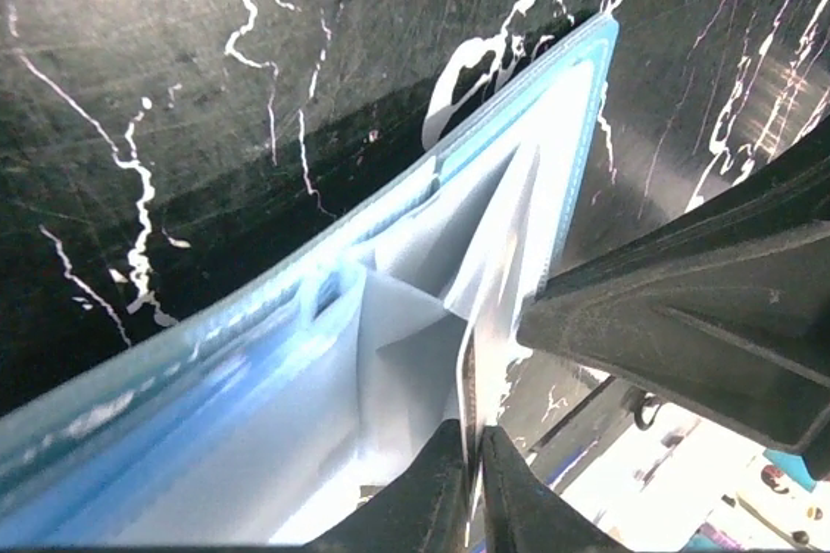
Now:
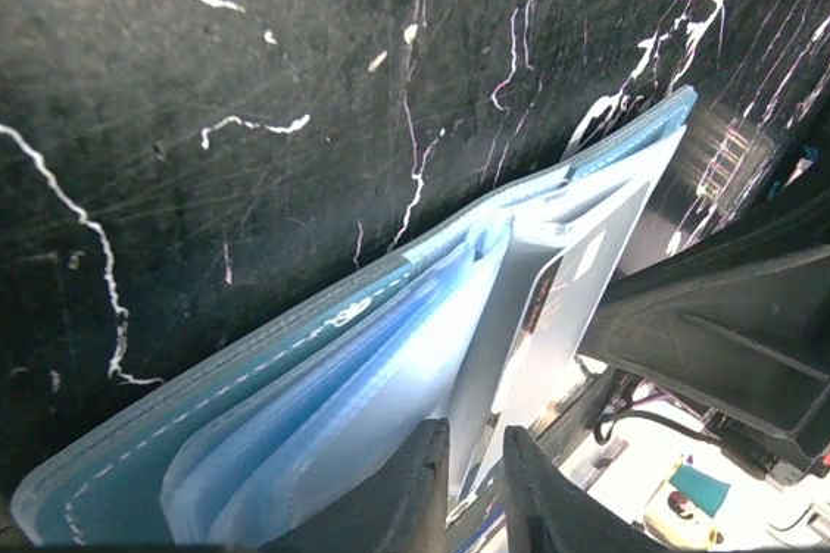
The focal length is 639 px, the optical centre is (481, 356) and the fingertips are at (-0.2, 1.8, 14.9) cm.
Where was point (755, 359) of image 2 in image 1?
[751, 360]
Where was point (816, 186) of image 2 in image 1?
out of view
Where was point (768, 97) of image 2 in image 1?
[798, 28]
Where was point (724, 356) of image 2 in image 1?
[713, 355]
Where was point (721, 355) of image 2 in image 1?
[709, 353]
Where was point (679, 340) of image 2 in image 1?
[655, 336]
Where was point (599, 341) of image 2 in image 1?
[557, 337]
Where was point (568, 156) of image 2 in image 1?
[434, 138]
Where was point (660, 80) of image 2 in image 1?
[576, 13]
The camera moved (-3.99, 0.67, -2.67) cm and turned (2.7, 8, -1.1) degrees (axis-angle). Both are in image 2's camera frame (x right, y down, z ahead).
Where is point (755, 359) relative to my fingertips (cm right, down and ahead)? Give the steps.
Same point in image 1: (751, 360)
Lens distortion: small
Corrected for the turn = (751, 360) rotated by (-2.7, -8, 1.1) degrees = (651, 393)
Shift in x = 651 - 755 = -104 px
Pixels from centre = 651 - 481 = 170 px
Depth = (focal length * move right - pixels from centre * move ahead) / shift = (639 * (-3.99) - 170 * (-2.67)) / (-104) = (-2549.61 - (-453.9)) / (-104) = -2095.71 / (-104) = 20.2 cm
Right of the camera = (x - centre x) * depth / focal length = (755 - 481) * 20.2 / 639 = 8.7 cm
Down from the camera = (y - centre y) * depth / focal length = (359 - 356) * 20.2 / 639 = 0.1 cm
From the fingertips = (right, down, depth) - fingertips = (8.7, 0.1, 20.2) - (-0.2, 1.8, 14.9) = (8.9, -1.7, 5.3) cm
Would the fingertips close on that exact spot? no
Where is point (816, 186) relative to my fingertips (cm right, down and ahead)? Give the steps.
Same point in image 1: out of view, so can't triangulate
Estimated depth ≈ 18.9 cm
Right of the camera = (x - centre x) * depth / focal length = (816 - 481) * 18.9 / 639 = 9.9 cm
Down from the camera = (y - centre y) * depth / focal length = (186 - 356) * 18.9 / 639 = -5.0 cm
From the fingertips = (right, down, depth) - fingertips = (9.9, -5.0, 18.9) - (-0.2, 1.8, 14.9) = (10.1, -6.8, 4.0) cm
Would the fingertips close on that exact spot? no
